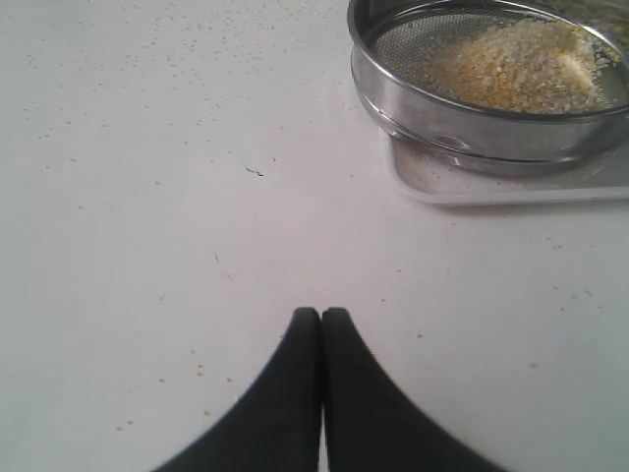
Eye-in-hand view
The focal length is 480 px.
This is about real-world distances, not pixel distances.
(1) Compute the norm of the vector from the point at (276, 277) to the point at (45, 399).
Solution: Measured point to point, the point at (276, 277) and the point at (45, 399) are 12.0 cm apart.
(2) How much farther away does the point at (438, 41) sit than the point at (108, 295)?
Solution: From the viewpoint, the point at (438, 41) is farther than the point at (108, 295) by approximately 12.1 cm.
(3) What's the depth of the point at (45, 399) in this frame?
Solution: Relative to the camera, the point at (45, 399) sits at a depth of 22.3 cm.
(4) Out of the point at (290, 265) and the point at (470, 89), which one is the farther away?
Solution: Between the point at (290, 265) and the point at (470, 89), the one lying at greater depth is the point at (470, 89).
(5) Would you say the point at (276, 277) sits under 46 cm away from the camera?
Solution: yes
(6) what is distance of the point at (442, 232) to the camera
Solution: The point at (442, 232) is at a depth of 28.0 cm.
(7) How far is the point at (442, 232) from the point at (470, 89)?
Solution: The Euclidean distance from the point at (442, 232) to the point at (470, 89) measures 10.6 cm.
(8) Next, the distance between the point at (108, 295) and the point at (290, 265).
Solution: As the crow flies, the point at (108, 295) to the point at (290, 265) is 9.8 cm.
